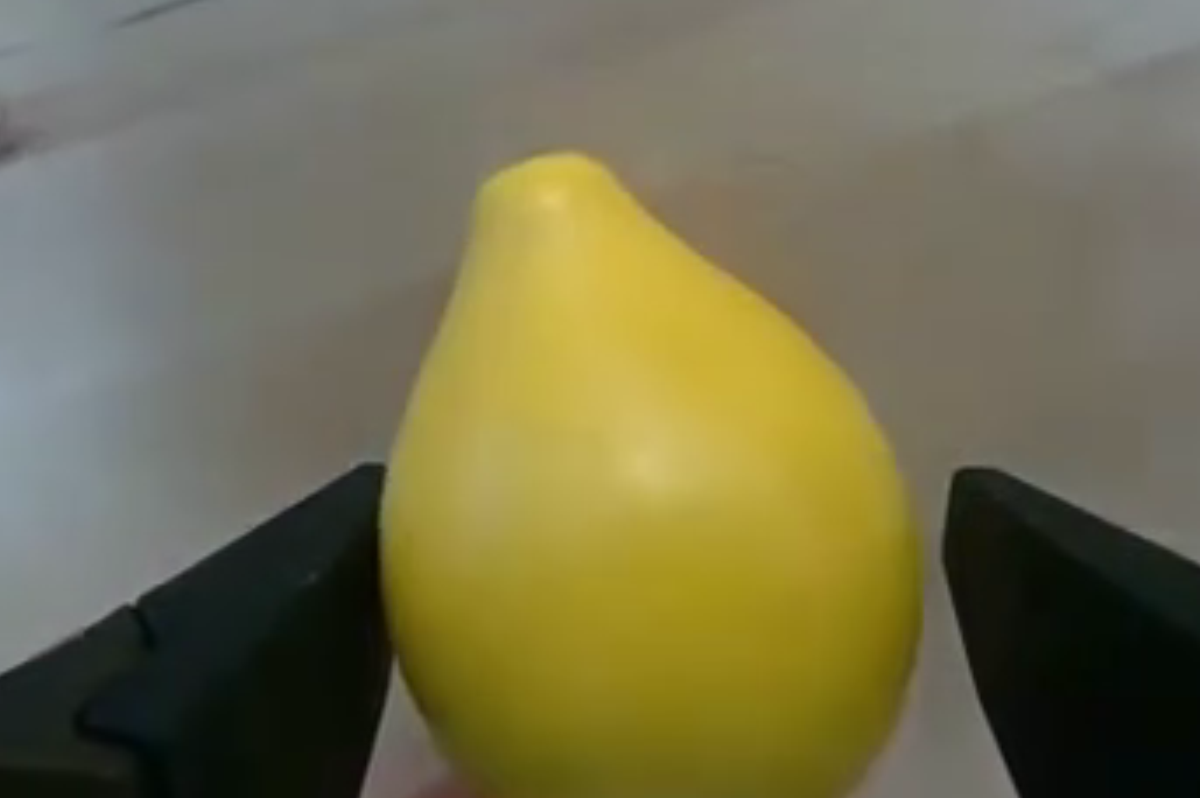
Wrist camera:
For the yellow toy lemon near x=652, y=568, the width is 48 millimetres.
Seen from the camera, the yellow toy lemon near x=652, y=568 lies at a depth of 84 millimetres.
